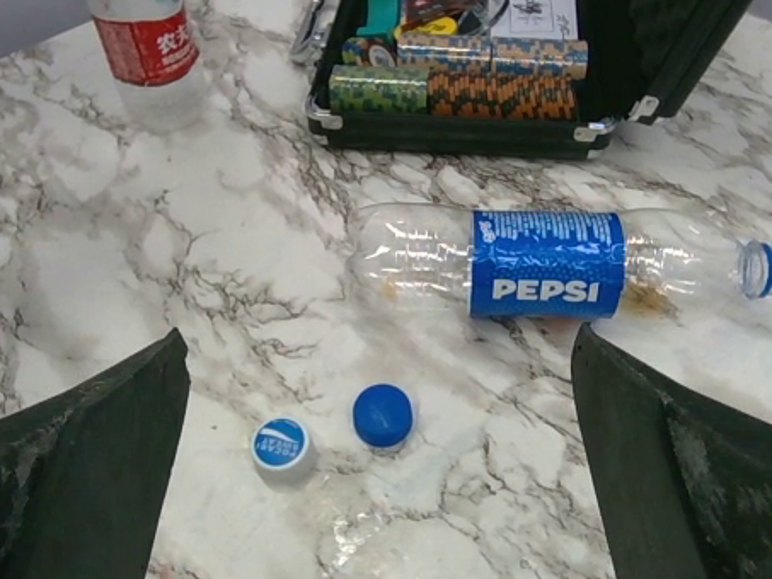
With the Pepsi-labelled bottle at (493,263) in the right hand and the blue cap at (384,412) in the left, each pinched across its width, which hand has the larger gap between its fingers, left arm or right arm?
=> right arm
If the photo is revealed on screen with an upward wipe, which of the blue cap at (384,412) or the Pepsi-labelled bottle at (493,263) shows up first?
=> the blue cap
